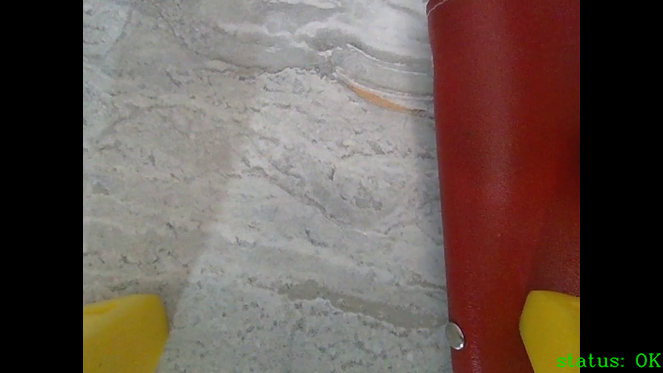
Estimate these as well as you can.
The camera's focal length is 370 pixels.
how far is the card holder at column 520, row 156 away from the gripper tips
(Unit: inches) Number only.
2.3
